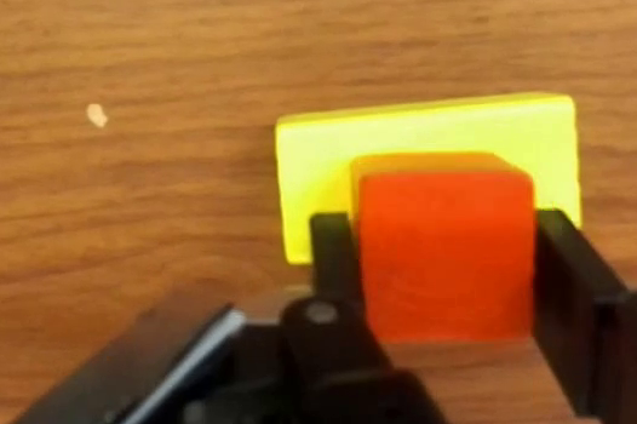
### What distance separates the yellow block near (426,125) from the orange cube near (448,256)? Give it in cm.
3.1 cm

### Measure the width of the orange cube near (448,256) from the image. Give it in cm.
3.1 cm

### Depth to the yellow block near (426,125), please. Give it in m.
0.176 m

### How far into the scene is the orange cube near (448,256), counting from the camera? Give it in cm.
15.7 cm

